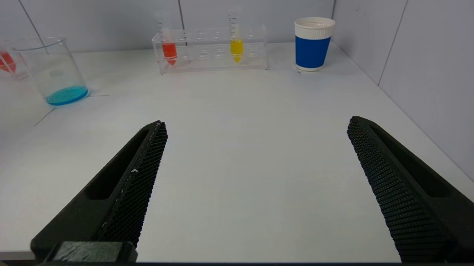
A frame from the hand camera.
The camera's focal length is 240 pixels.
Camera's view: is rightward or leftward the way to push the cup so it ends up touching the test tube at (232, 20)?
Answer: Leftward.
The test tube is not as close as the cup to which side edge of the photo, right or left?
Answer: Right.
